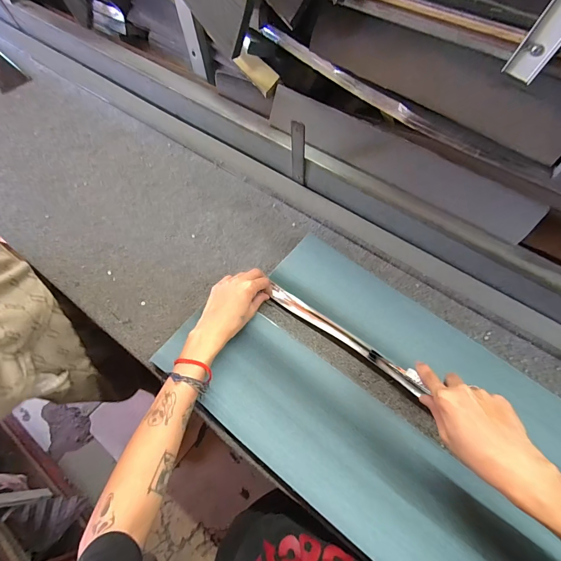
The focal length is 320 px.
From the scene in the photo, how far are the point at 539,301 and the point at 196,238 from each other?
534 millimetres

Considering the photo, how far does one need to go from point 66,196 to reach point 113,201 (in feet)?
0.321

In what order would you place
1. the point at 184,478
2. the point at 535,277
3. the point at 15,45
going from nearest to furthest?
the point at 535,277 → the point at 15,45 → the point at 184,478

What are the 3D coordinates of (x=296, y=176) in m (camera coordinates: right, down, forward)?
(0.030, -0.192, 0.588)

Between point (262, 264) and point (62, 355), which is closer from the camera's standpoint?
point (262, 264)

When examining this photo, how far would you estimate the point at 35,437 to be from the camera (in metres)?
1.311

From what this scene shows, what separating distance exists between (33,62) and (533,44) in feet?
3.695

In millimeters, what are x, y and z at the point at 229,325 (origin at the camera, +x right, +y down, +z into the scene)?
(-67, 59, 415)

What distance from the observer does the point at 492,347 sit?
46.3cm

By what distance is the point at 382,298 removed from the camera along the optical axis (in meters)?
0.470

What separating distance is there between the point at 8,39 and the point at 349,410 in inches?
51.55

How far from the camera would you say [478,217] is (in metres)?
0.465

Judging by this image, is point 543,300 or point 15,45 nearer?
point 543,300

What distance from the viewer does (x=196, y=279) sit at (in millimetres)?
522

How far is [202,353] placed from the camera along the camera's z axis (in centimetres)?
39.1

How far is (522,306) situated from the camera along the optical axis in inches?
18.52

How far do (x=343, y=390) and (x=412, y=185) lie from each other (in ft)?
1.082

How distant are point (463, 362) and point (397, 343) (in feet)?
0.293

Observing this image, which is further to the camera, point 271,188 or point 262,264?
point 271,188

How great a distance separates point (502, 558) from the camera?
1.119ft

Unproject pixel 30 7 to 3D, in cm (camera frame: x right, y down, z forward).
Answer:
(-65.0, -70.9, 82.8)

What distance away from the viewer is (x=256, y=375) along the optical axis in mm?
430

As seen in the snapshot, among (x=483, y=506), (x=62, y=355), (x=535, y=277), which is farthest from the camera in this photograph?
(x=62, y=355)
